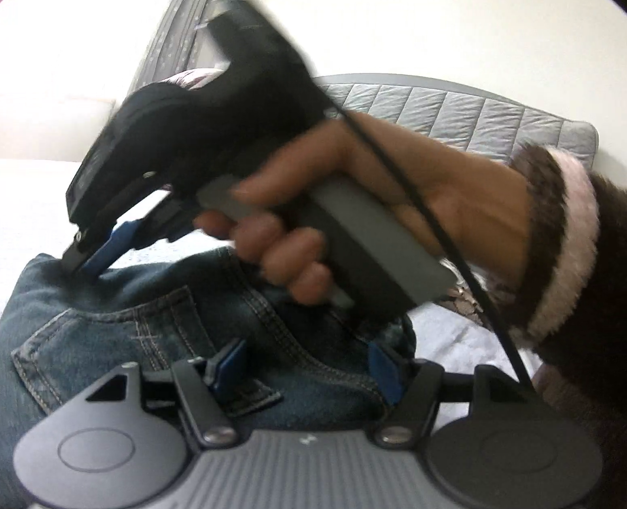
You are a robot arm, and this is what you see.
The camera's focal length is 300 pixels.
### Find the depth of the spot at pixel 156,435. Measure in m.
0.051

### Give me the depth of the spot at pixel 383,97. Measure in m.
1.004

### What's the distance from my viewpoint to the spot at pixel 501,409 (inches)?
2.4

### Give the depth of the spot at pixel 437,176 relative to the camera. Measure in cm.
11.9

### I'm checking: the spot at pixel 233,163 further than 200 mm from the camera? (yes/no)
no

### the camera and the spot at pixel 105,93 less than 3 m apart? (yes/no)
yes

